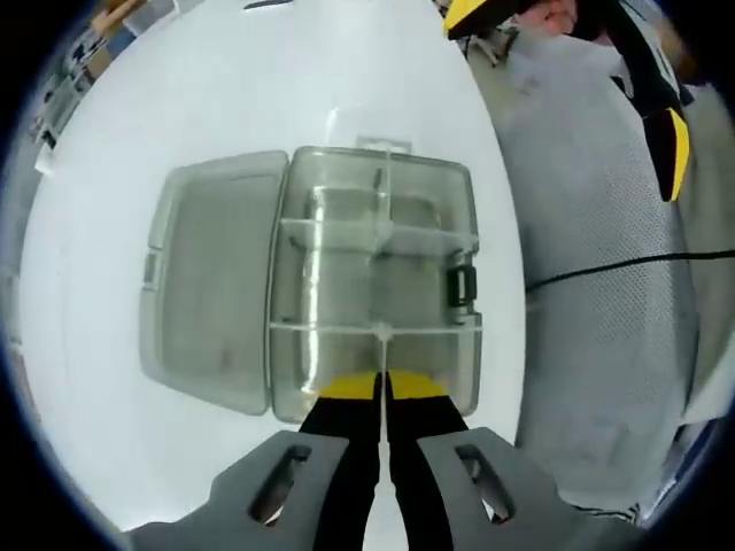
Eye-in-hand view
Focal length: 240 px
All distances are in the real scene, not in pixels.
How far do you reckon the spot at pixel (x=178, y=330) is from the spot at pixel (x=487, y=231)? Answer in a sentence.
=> The direct distance between the spot at pixel (x=178, y=330) and the spot at pixel (x=487, y=231) works out to 25.9 centimetres.
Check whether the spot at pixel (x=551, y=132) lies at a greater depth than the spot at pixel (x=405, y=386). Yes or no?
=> Yes.
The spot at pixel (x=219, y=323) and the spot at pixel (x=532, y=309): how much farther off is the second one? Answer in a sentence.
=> The additional distance from the camera to the spot at pixel (x=532, y=309), beyond the spot at pixel (x=219, y=323), is 7.9 centimetres.
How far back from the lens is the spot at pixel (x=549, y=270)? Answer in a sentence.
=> In camera coordinates, the spot at pixel (x=549, y=270) has a depth of 19.8 centimetres.
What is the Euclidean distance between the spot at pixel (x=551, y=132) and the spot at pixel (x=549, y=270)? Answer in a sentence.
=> A string stretched from the spot at pixel (x=551, y=132) to the spot at pixel (x=549, y=270) would measure 14.7 centimetres.
